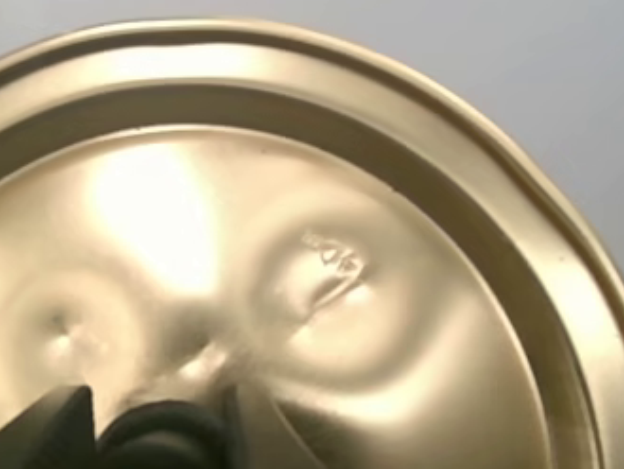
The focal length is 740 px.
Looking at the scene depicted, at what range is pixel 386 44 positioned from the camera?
391mm

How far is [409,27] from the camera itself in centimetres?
39.3

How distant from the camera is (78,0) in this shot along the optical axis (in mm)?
328

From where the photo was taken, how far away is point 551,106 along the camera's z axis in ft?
1.396

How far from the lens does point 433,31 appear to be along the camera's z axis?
1.304 feet

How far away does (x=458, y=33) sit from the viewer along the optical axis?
0.402m

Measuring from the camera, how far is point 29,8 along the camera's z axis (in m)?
0.322
